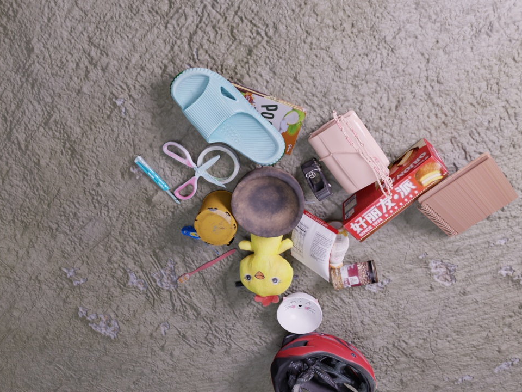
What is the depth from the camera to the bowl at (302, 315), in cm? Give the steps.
Edges: (276, 313), (322, 313)
Physical size parallel to the image plane ≈ 11.8 cm
Size in pixels = 322 - 276 = 46 px
Focal length ≈ 500 px
Depth = focal length · physical size / size in pixels = 500 · 11.8 / 46 = 128.3 cm
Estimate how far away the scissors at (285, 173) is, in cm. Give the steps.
Edges: (253, 170), (316, 202)
Physical size parallel to the image plane ≈ 16.3 cm
Size in pixels = √((316 - 253)² + (202 - 170)²) = 71 px
Depth = focal length · physical size / size in pixels = 500 · 16.3 / 71 = 114.8 cm
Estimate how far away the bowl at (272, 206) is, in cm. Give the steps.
Edges: (230, 202), (304, 202)
Physical size parallel to the image plane ≈ 16.4 cm
Size in pixels = 304 - 230 = 74 px
Depth = focal length · physical size / size in pixels = 500 · 16.4 / 74 = 110.8 cm
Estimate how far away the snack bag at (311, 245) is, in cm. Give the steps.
Edges: (304, 210), (327, 281)
Physical size parallel to the image plane ≈ 17.2 cm
Size in pixels = √((327 - 304)² + (281 - 210)²) = 75 px
Depth = focal length · physical size / size in pixels = 500 · 17.2 / 75 = 114.7 cm
